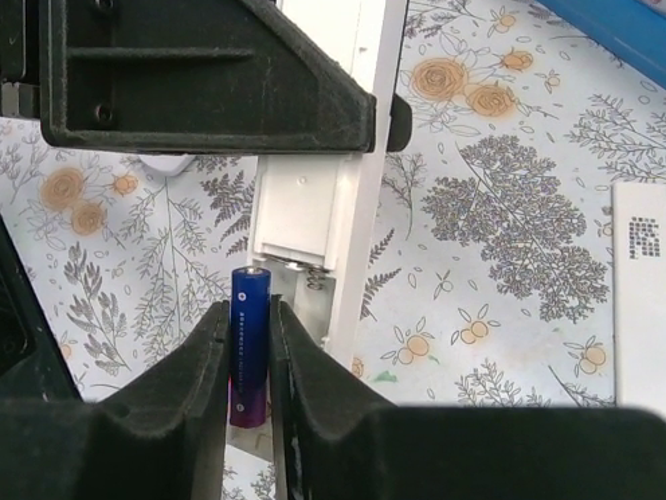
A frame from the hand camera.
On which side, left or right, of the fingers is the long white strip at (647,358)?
I'm going with right.
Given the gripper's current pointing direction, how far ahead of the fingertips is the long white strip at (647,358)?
Around 5.4cm forward.
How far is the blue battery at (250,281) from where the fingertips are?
About 1.9cm from the blue battery at (250,281).
